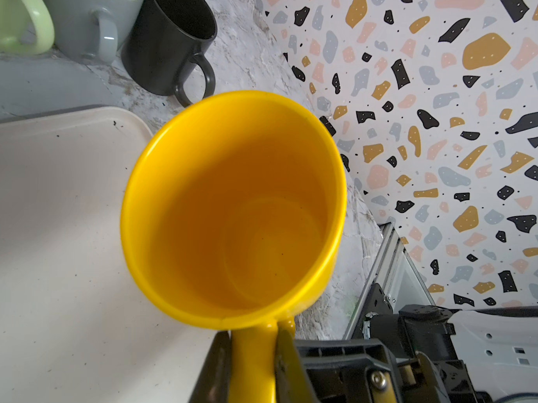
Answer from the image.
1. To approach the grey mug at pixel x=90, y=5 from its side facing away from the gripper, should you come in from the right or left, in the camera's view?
Left
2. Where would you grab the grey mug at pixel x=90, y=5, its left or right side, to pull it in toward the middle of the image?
Right
